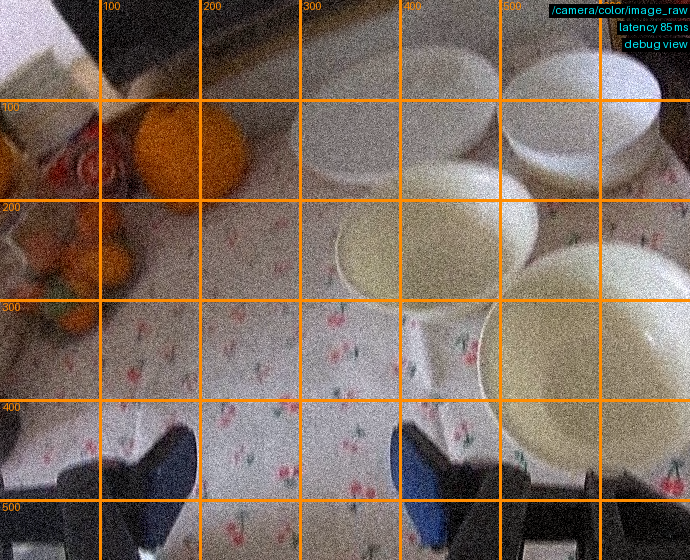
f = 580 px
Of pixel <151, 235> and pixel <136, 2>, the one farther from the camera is pixel <151, 235>.
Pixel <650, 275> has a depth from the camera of 25.3 cm.
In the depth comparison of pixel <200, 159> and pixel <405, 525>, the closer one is pixel <405, 525>.
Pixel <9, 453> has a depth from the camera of 39.0 cm.
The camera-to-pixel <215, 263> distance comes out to 44.1 cm.
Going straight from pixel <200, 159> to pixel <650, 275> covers 34.3 cm.
